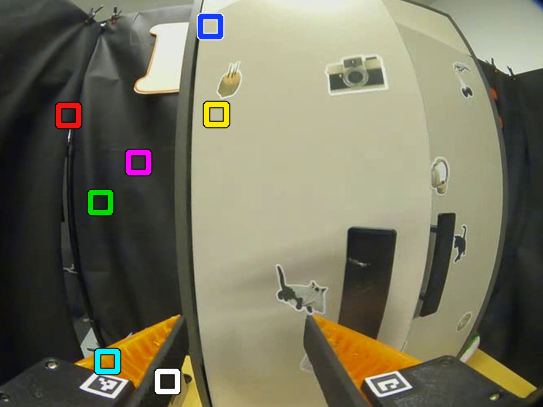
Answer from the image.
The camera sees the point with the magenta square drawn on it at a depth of 24.3 inches.
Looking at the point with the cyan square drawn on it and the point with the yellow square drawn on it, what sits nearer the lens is the point with the cyan square drawn on it.
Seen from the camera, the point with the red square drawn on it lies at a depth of 20.1 inches.
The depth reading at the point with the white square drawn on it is 3.2 inches.
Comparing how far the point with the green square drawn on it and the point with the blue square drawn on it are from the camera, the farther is the point with the green square drawn on it.
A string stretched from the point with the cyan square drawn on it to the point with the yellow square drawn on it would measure 10.6 inches.
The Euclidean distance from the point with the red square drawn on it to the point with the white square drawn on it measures 30.0 inches.
